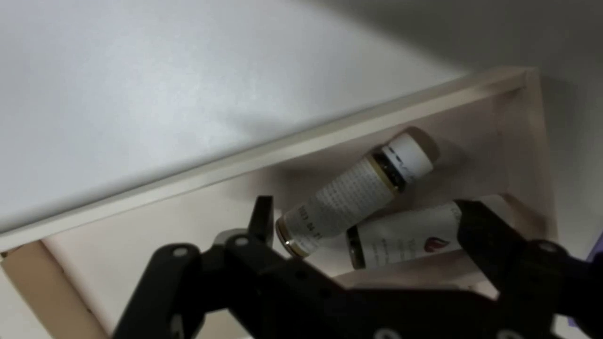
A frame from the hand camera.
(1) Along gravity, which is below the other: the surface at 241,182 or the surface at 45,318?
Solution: The surface at 241,182.
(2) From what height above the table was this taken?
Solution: Approx. 17.0 cm.
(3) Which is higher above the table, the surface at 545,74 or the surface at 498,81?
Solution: The surface at 498,81.
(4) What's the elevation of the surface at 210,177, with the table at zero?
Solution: Approx. 1.7 cm.
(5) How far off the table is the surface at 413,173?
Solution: Approx. 2.3 cm.
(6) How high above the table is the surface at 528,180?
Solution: Approx. 1.6 cm.
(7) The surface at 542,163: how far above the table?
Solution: Approx. 2.3 cm.
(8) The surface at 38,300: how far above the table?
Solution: Approx. 2.3 cm.
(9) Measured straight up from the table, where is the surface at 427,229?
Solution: Approx. 2.0 cm.
